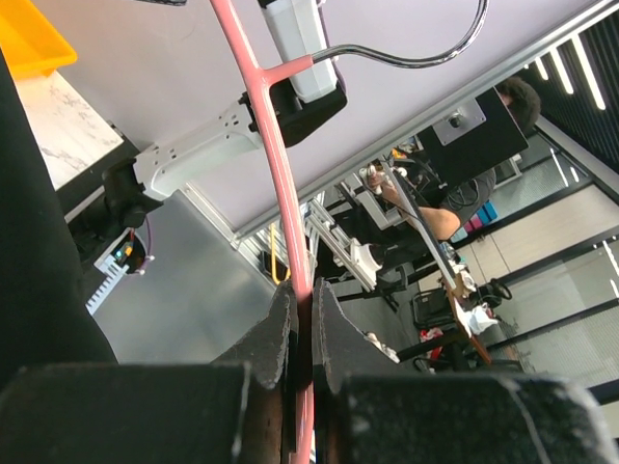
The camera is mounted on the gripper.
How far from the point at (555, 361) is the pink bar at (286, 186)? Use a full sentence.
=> Taking depth into account, the pink bar at (286, 186) and the point at (555, 361) are 4.40 m apart.
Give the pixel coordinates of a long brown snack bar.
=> I can't answer that: there isn't a long brown snack bar in the photo.
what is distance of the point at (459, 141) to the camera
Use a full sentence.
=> From the look of it, the point at (459, 141) is 0.95 m from the camera.
